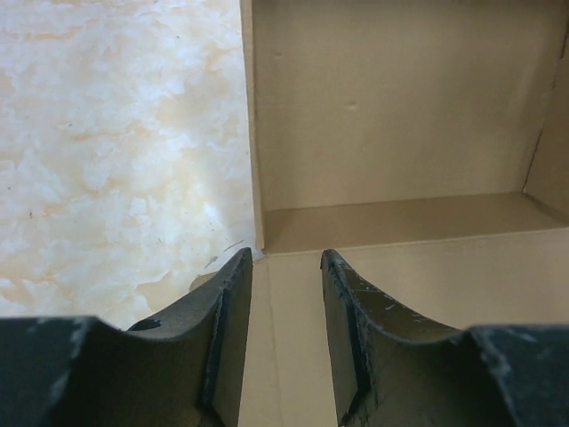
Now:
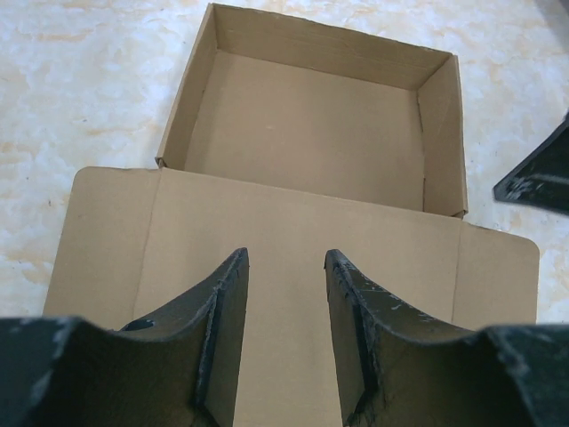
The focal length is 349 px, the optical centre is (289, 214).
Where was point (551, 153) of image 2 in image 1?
moved
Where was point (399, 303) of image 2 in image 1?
on the gripper
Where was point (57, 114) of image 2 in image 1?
[42, 118]
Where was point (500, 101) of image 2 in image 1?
hidden
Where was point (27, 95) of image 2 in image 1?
[12, 99]
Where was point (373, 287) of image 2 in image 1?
on the gripper
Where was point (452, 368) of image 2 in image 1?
on the gripper
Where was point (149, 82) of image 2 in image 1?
[139, 81]
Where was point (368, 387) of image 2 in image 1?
on the gripper
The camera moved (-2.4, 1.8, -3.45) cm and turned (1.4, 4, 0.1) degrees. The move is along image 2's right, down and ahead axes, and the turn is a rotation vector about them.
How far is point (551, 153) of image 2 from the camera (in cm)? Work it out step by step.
Same point in image 1: it moved, so can't triangulate
Depth by eye: about 21.8 cm
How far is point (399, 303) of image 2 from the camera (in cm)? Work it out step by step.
Same point in image 1: it moves with the camera, so can't triangulate
Depth by eye: about 9.1 cm
